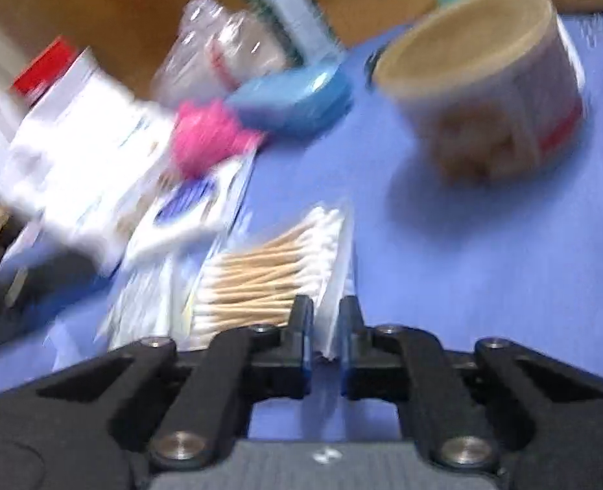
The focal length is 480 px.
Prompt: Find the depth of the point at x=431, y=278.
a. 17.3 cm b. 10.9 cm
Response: a

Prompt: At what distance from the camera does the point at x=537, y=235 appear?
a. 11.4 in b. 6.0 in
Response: b

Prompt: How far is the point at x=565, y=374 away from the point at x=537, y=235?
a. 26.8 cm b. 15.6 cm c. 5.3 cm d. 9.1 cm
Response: d

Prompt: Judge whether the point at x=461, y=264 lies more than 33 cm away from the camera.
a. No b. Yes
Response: a

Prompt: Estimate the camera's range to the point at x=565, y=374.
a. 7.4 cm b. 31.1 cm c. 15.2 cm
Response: a

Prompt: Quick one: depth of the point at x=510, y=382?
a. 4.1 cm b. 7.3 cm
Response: b

